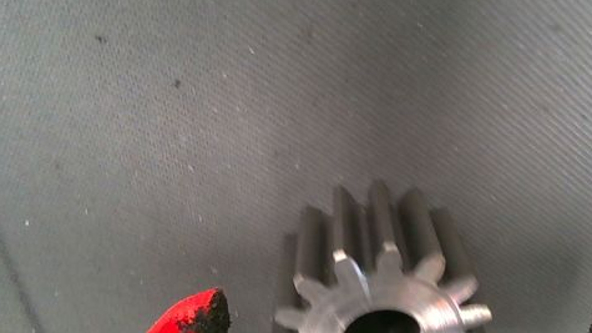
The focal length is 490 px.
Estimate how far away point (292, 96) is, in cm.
9.1
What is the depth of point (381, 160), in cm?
9.9
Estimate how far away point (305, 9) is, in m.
0.084
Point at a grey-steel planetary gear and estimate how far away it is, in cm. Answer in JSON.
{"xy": [375, 319], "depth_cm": 9.2}
